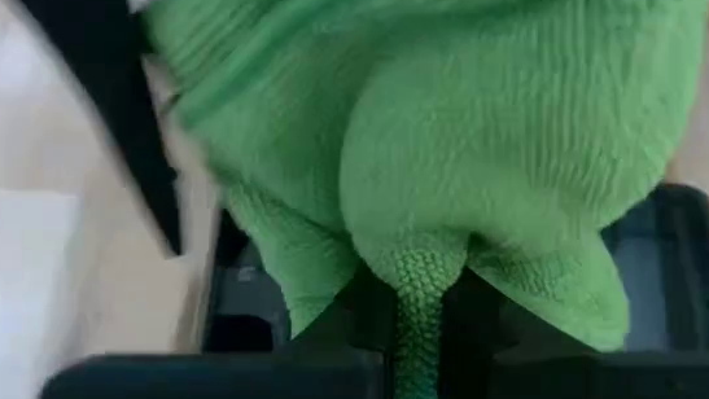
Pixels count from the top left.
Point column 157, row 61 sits 3.4 in from the camera.
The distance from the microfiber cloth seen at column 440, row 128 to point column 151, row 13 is 2.4 in.
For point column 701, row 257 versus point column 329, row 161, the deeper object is point column 701, row 257.
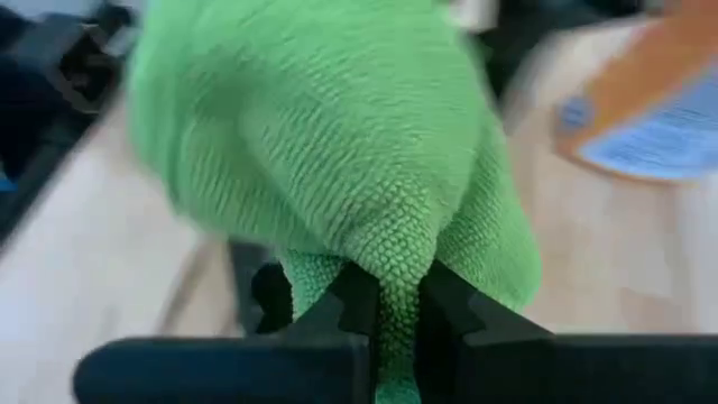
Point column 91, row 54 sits 8.7 in from the camera.
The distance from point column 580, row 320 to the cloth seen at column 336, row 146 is 8.3 in.
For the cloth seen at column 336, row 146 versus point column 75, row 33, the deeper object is point column 75, row 33.
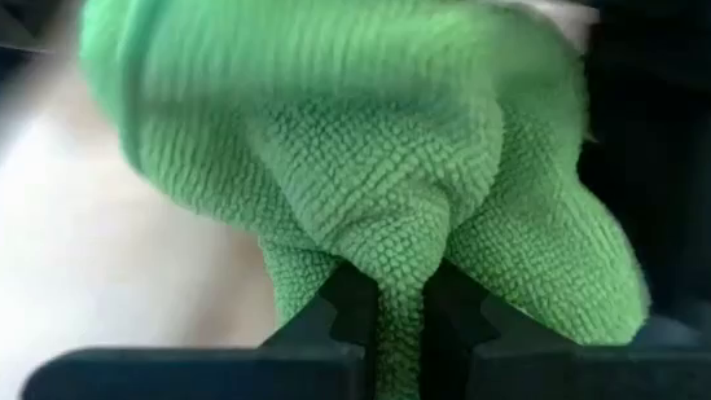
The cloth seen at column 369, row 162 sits 3.2 in from the camera.
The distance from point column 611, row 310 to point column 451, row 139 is 2.0 in.
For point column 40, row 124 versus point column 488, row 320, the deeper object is point column 40, row 124.
